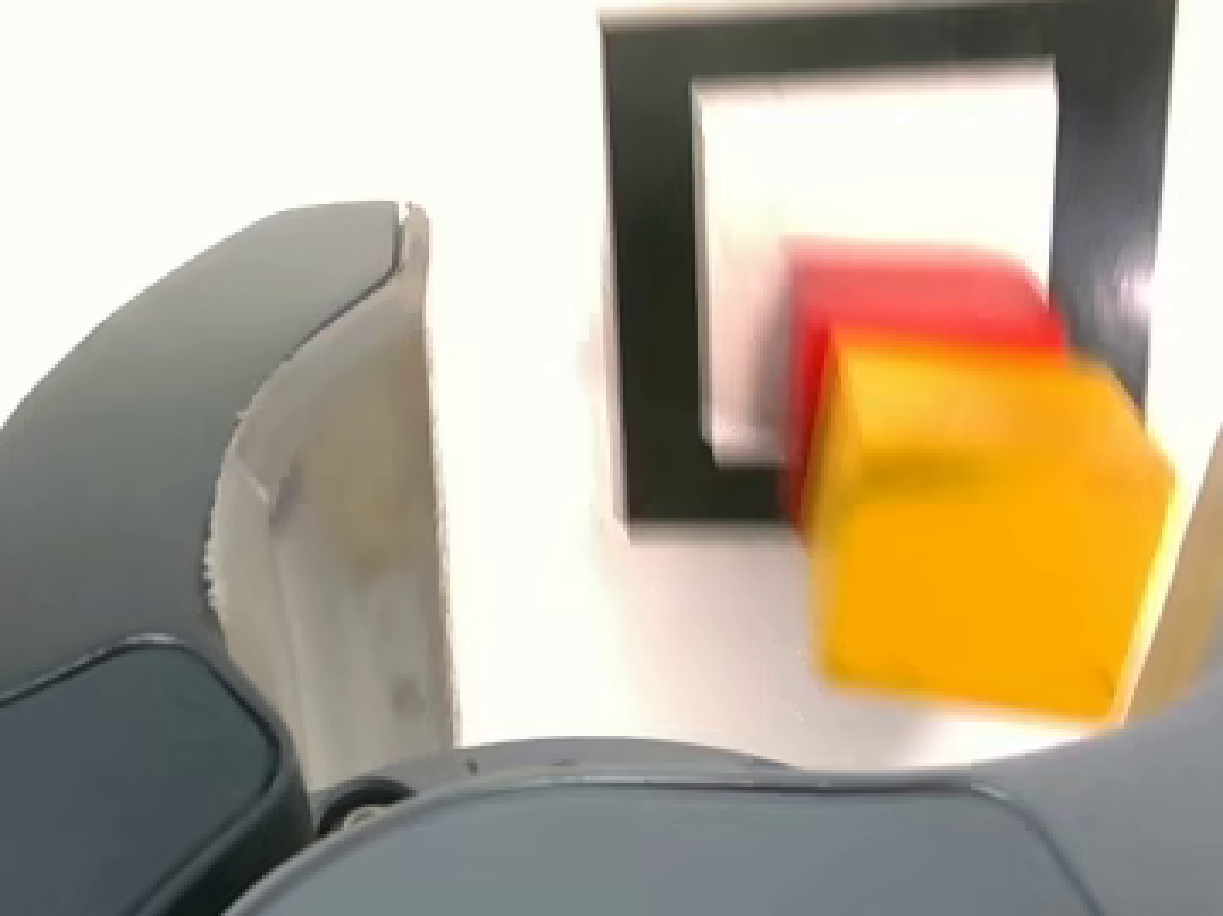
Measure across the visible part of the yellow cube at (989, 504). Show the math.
Real span ≈ 5.2 cm
Edges: (963, 698), (1010, 354)
Span in pixels = √((1010 − 963)² + (698 − 354)²) = 347 px
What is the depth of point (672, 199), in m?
0.251
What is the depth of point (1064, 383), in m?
0.193
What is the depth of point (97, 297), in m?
0.285
